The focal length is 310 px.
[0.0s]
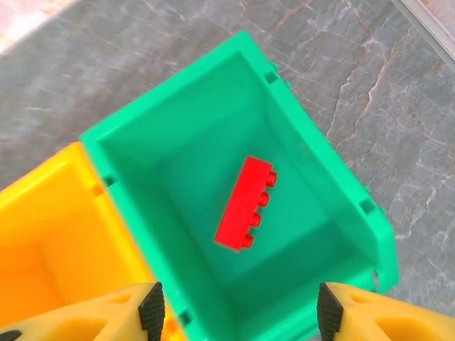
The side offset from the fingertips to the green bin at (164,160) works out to 2.4 inches left.
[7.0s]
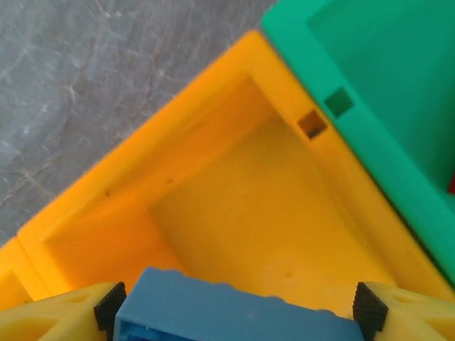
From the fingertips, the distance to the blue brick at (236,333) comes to 0.8 inches.
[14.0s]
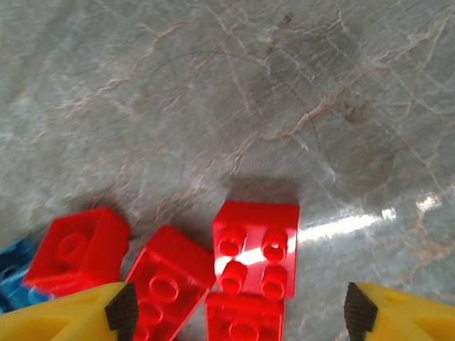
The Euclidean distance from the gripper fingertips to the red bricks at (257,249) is 1.0 inches.
